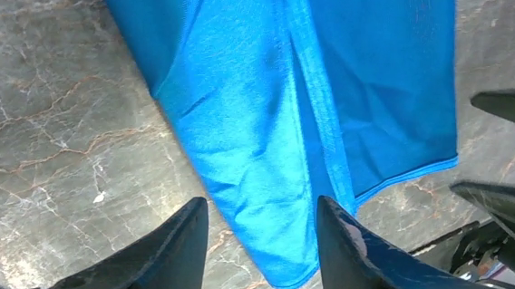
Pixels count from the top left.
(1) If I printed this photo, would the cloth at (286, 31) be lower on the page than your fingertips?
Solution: No.
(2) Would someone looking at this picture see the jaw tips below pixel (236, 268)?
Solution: No.
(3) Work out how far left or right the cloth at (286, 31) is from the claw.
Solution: About 1.2 cm right.
